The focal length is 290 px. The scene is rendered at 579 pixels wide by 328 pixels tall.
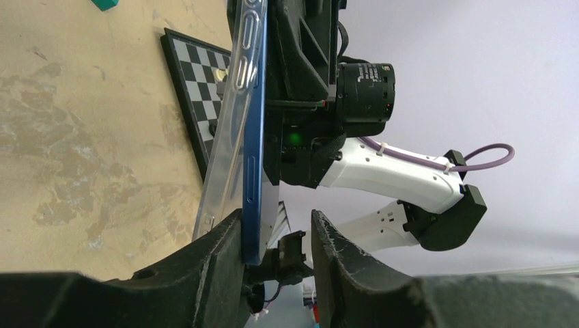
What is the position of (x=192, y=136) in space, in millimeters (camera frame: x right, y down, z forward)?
(-179, -53, 514)

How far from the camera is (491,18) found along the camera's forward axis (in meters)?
0.682

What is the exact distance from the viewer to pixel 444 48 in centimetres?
71.3

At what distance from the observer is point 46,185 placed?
0.919 ft

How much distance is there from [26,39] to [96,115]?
0.303 feet

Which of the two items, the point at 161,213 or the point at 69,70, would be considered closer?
the point at 69,70

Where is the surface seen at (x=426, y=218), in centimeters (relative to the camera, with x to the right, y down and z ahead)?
(18.7, 7.3, 41.3)

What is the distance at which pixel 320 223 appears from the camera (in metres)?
0.119

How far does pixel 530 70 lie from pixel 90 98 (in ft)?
2.902

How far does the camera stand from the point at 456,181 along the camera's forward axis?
377 millimetres

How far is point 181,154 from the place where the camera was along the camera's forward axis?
488 millimetres

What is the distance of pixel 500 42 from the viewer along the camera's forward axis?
688 millimetres

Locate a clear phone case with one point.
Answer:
(228, 136)

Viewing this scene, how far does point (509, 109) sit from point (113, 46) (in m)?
0.837

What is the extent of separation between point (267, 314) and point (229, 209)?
1.956ft

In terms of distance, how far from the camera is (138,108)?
1.361 feet

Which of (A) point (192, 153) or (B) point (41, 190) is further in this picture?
(A) point (192, 153)
